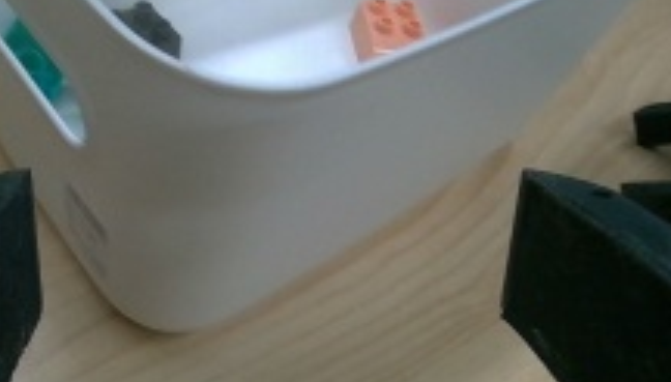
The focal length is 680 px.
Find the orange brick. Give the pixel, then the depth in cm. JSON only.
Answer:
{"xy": [386, 29], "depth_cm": 36.3}

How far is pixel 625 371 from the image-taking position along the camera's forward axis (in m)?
0.084

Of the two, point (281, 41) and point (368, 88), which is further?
point (281, 41)

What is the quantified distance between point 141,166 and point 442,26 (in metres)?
0.265

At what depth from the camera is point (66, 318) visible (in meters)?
0.245

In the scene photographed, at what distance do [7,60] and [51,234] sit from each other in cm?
8.6

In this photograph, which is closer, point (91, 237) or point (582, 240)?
point (582, 240)

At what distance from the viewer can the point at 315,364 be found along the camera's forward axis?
0.884 ft

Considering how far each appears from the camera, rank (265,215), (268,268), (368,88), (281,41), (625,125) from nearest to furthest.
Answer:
1. (368,88)
2. (265,215)
3. (268,268)
4. (281,41)
5. (625,125)

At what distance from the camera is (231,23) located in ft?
1.180

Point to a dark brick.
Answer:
[150,29]

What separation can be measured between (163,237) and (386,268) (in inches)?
5.50

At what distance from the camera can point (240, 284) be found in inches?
9.14

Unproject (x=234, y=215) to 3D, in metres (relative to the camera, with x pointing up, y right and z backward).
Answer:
(-0.007, -0.028, -0.182)

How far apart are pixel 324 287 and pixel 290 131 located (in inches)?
5.77

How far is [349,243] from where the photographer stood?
11.69 inches

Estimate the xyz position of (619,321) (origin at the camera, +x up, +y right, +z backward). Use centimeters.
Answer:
(-1.5, 3.2, -8.4)

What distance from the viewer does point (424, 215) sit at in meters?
0.332

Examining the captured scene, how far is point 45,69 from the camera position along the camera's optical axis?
0.935 feet
